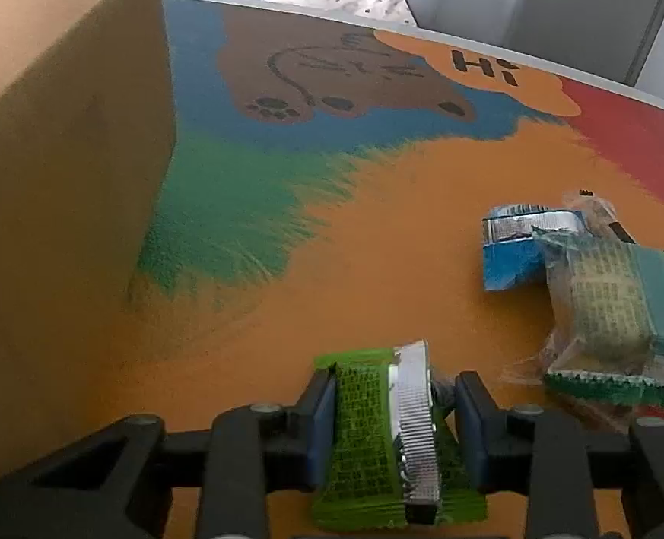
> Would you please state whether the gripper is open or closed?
The gripper is closed on a green packet.
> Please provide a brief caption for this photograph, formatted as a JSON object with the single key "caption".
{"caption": "Small wrapped packets on a colourful painted surface beside a brown cardboard box"}
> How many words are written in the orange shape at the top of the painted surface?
One word
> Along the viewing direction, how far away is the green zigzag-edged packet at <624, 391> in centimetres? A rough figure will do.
15 cm
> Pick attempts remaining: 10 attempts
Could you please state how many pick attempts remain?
There are 10 pick attempts remaining.
